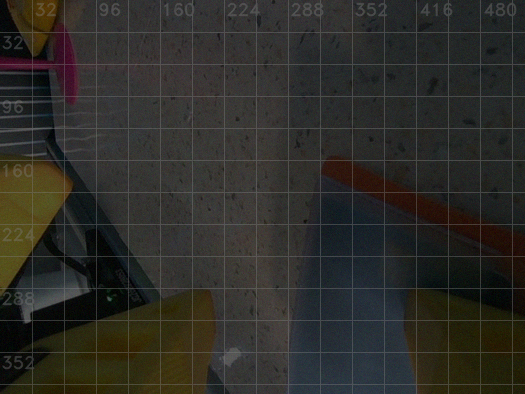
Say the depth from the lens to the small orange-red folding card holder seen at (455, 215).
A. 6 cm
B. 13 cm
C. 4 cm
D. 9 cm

D

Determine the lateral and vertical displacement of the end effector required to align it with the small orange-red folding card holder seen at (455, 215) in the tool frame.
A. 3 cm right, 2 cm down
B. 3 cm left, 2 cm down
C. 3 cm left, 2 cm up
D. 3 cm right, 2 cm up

D

